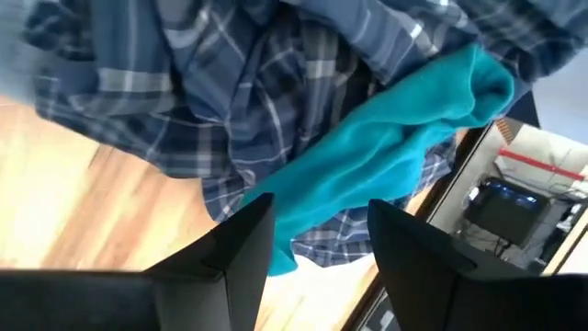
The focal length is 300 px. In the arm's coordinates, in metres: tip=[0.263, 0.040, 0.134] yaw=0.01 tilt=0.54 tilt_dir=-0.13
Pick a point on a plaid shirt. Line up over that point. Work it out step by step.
Plaid shirt: pixel (207, 84)
Going straight down, the gripper lands at: (204, 119)
Error right in the picture ≈ -0.029 m
Error up in the picture ≈ 0.046 m
Picture right, in the arm's axes = (cos(yaw), sin(yaw)) = (cos(0.01), sin(0.01)) = (1.000, 0.010)
Picture up, in the arm's axes = (-sin(yaw), cos(yaw)) = (-0.010, 1.000)
Move = error right × picture right + error up × picture up = -0.029 × (1.000, 0.010) + 0.046 × (-0.010, 1.000) = (-0.029, 0.046) m
Target = tip + move = (0.263, 0.040) + (-0.029, 0.046) = (0.234, 0.086) m
Length of the move = √((-0.029)² + 0.046²) = 0.054 m
Lined up already (within 0.02 m)? 0.054 ≥ 0.02, so no
